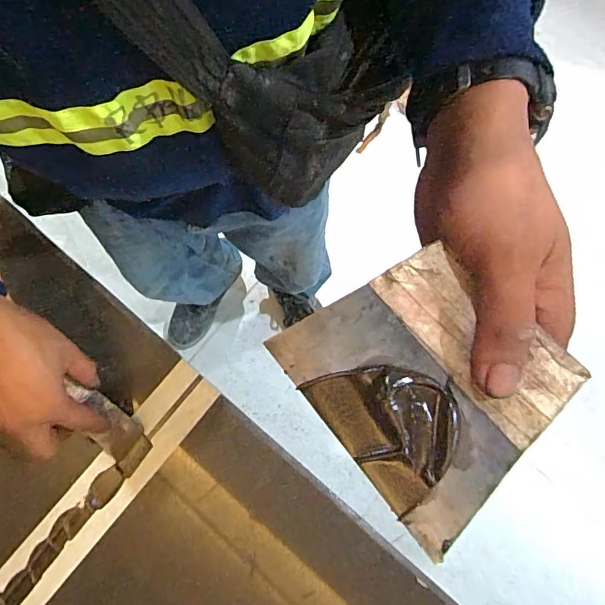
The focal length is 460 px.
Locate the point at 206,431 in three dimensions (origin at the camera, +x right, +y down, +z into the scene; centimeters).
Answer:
(-10.0, 13.1, 48.2)

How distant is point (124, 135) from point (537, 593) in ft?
4.607

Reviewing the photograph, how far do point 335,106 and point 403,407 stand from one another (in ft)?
0.674

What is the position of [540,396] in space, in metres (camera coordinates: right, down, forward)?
(0.098, 0.038, 0.210)

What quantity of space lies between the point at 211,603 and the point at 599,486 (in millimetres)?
1208

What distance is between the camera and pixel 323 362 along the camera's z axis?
0.222 meters

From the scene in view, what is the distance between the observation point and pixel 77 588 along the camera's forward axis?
45.6cm

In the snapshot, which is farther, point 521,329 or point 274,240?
point 274,240

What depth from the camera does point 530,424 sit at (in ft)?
0.685

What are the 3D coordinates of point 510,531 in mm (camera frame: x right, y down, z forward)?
(513, 563, 1274)

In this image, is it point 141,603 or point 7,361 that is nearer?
point 7,361

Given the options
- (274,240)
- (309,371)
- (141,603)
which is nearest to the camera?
(309,371)

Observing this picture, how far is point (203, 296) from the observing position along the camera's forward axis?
1063 mm

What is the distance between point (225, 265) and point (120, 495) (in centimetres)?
68.9

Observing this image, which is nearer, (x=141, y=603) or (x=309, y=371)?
(x=309, y=371)

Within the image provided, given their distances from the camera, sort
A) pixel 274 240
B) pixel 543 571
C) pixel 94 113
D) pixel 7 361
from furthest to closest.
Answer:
pixel 543 571, pixel 274 240, pixel 7 361, pixel 94 113

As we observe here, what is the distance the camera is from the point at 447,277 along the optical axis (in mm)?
224

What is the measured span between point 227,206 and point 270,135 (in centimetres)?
27.5

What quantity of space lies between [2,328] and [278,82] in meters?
0.269

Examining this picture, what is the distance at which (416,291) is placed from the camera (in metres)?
0.224

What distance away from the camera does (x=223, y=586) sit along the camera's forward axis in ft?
1.598

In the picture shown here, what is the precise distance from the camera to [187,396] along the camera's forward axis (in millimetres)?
485

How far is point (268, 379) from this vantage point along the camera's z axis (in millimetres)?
1313
